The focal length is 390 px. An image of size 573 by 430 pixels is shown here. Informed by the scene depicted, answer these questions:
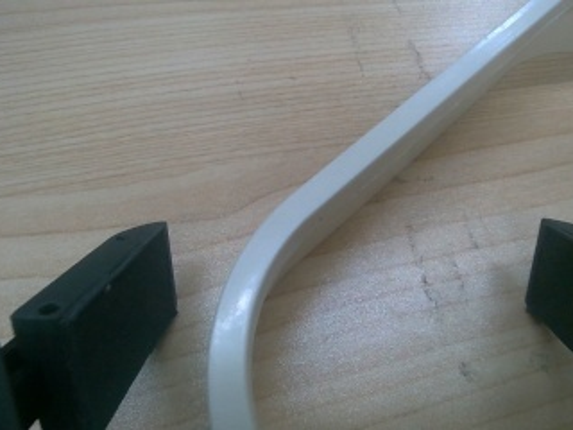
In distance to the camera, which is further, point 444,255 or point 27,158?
point 27,158

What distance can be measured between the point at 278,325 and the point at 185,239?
35 mm

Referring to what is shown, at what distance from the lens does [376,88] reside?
0.427ft

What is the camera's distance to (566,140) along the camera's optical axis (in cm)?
11.7

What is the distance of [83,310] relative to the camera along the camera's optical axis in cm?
5.9

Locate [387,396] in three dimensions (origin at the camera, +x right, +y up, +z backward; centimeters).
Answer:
(2.3, -4.2, -8.8)

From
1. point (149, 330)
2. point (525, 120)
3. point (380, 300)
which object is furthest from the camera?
point (525, 120)

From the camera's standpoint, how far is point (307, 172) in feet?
0.38

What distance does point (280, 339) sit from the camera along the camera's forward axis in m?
0.10

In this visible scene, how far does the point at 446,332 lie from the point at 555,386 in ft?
0.09

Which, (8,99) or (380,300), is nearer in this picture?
(380,300)

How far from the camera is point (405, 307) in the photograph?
0.317 ft

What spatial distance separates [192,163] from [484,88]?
96mm

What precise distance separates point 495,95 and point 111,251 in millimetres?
125

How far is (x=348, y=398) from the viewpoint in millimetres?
88

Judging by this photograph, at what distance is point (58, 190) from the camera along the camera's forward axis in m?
0.12

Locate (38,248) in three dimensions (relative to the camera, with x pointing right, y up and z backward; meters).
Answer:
(-0.068, -0.009, -0.110)

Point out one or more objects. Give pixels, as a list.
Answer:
- white curved band [351, 180]
